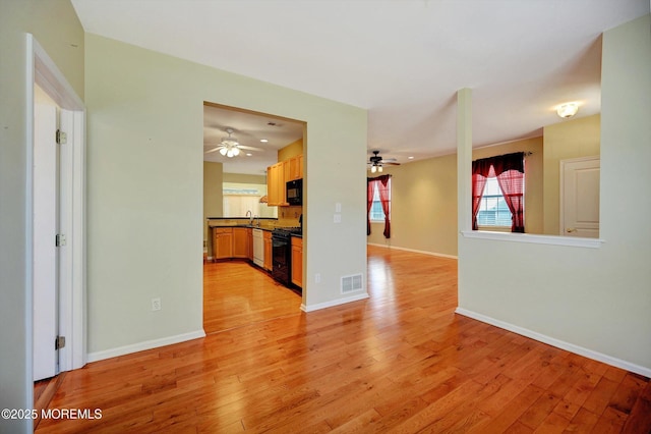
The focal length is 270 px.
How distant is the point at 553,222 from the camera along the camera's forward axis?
4.73m

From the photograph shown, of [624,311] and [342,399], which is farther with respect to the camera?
[624,311]

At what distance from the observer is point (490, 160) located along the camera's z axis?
618 cm

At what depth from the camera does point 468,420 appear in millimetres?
1632

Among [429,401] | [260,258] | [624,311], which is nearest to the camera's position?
[429,401]

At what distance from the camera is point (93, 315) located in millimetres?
2279

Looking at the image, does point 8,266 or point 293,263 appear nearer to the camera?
point 8,266

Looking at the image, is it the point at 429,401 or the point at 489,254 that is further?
the point at 489,254

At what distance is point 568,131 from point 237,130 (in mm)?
5796

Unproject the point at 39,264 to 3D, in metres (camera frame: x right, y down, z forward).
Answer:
(-2.15, 0.36, 2.01)

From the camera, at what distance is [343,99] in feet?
11.8

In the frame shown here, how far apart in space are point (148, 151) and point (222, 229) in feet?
15.4

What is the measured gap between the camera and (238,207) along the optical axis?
39.0 feet

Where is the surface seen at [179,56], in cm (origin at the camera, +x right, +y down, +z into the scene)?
(-143, -157, 262)

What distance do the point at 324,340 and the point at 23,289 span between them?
217 cm

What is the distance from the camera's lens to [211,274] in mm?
5480

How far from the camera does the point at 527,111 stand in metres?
4.11

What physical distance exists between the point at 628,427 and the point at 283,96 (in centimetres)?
390

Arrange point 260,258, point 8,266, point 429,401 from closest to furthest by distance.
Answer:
point 8,266 < point 429,401 < point 260,258

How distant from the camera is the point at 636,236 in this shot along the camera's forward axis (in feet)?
7.05

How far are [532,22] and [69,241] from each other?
413 centimetres

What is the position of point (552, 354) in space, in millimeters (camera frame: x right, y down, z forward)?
(2057, 1238, 2420)

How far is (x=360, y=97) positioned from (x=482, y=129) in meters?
2.91
